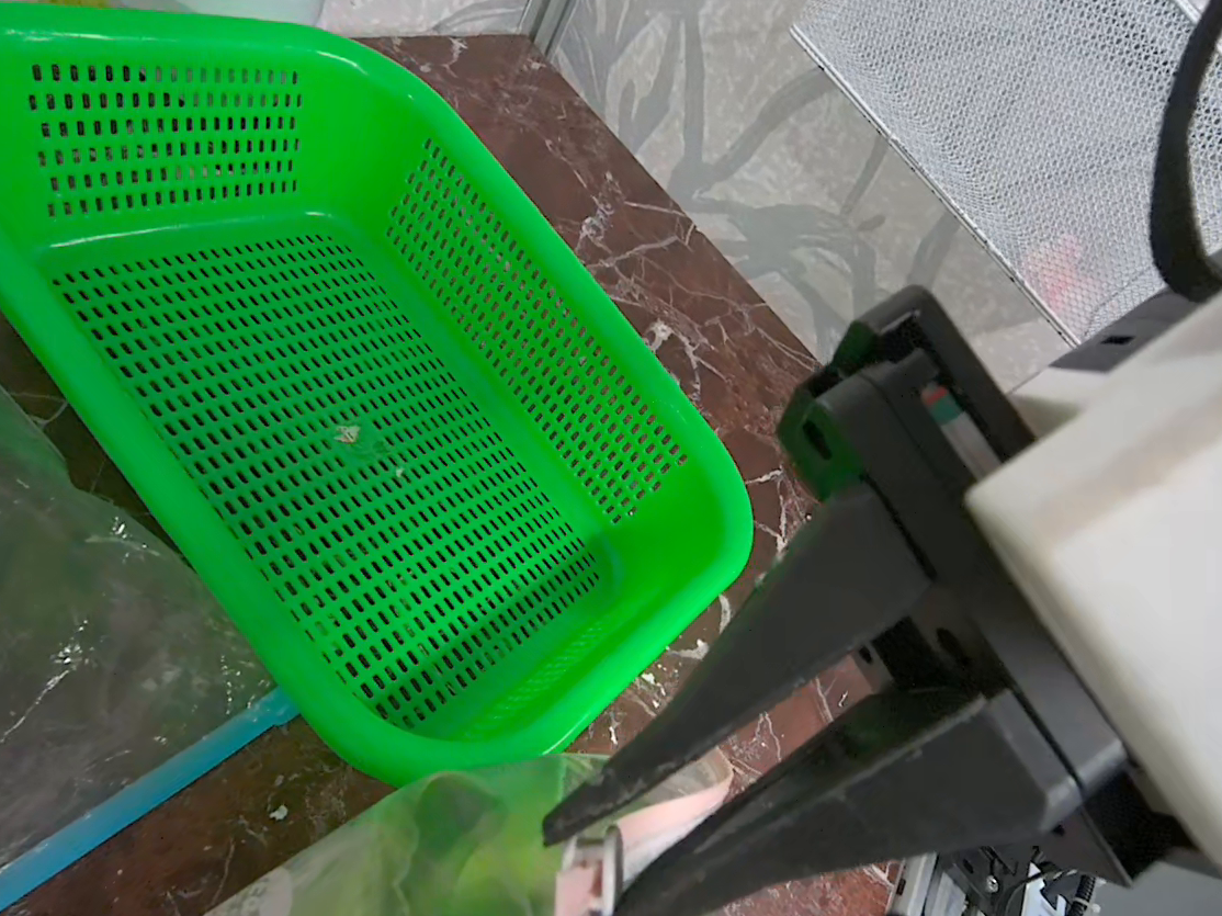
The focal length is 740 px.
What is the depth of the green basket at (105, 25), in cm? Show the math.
Actual span ≈ 37.9 cm
Edges: (87, 8), (607, 707)
Span in pixels = √((607 - 87)² + (707 - 8)²) = 871 px
Depth = focal length · actual span / span in pixels = 740 · 37.9 / 871 = 32.2 cm
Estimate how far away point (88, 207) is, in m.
0.375
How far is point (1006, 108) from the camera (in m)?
0.628
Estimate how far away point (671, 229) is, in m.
0.734
